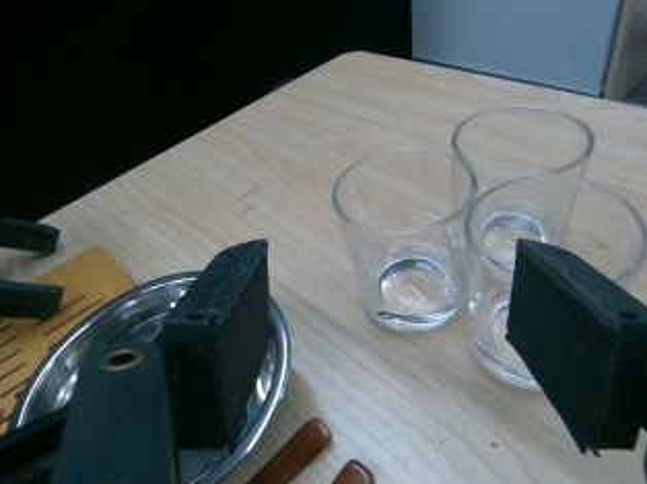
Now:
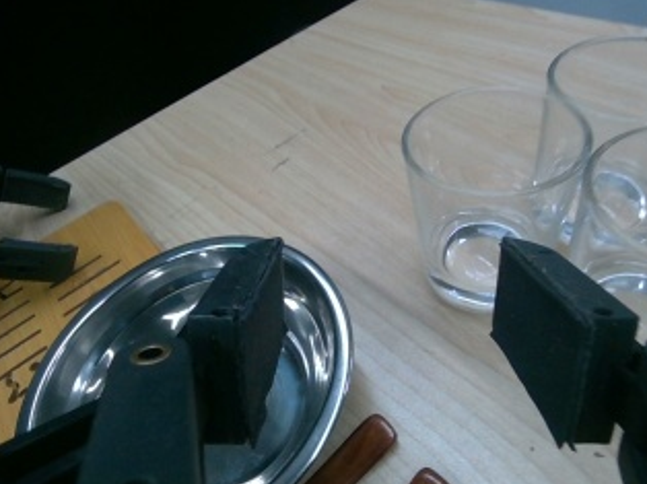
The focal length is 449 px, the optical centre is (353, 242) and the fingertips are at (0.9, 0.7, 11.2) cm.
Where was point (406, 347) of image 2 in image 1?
[345, 363]
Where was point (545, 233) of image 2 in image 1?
[459, 265]
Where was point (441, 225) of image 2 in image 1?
[376, 261]
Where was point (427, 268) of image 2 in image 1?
[365, 297]
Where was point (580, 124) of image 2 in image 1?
[469, 176]
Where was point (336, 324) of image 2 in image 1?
[279, 340]
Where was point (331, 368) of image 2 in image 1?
[272, 376]
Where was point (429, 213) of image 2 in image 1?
[364, 251]
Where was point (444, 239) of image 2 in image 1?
[379, 273]
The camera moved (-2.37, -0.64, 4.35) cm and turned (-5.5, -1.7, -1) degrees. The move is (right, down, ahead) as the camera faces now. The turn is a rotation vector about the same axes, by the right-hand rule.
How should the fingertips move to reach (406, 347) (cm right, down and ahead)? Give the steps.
Match in image 1: (345, 363)
Lens distortion: small
Corrected for the turn = (345, 363) rotated by (5.5, 1.7, 1) degrees = (357, 318)
Parallax in x = 357 − 406 = -49 px
Pixels from centre = 357 − 353 = 4 px
Depth = (focal length × move right − pixels from centre × move ahead) ÷ parallax = (449 × (-2.37) − 4 × 4.35) ÷ (-49) = (-1064.13 − 17.4) ÷ (-49) = -1081.53 ÷ (-49) = 22.1 cm
Right of the camera = (x − centre x) × depth ÷ focal length = (406 − 353) × 22.1 ÷ 449 = 2.6 cm
Down from the camera = (y − centre y) × depth ÷ focal length = (347 − 242) × 22.1 ÷ 449 = 5.2 cm
From the fingertips = (right, down, depth) − fingertips = (2.6, 5.2, 22.1) − (0.9, 0.7, 11.2) = (1.7, 4.5, 10.9) cm
Is that point where the fingertips would close? no
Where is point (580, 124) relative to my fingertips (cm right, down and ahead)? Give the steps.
Match in image 1: (469, 176)
Lens distortion: small
Corrected for the turn = (469, 176) rotated by (5.5, 1.7, 1) degrees = (487, 133)
Parallax in x = 487 − 580 = -93 px
Pixels from centre = 487 − 353 = 134 px
Depth = (focal length × move right − pixels from centre × move ahead) ÷ parallax = (449 × (-2.37) − 134 × 4.35) ÷ (-93) = (-1064.13 − 582.9) ÷ (-93) = -1647.03 ÷ (-93) = 17.7 cm
Right of the camera = (x − centre x) × depth ÷ focal length = (580 − 353) × 17.7 ÷ 449 = 8.9 cm
Down from the camera = (y − centre y) × depth ÷ focal length = (124 − 242) × 17.7 ÷ 449 = -4.7 cm
From the fingertips = (right, down, depth) − fingertips = (8.9, -4.7, 17.7) − (0.9, 0.7, 11.2) = (8.0, -5.4, 6.5) cm
Is that point where the fingertips would close? no
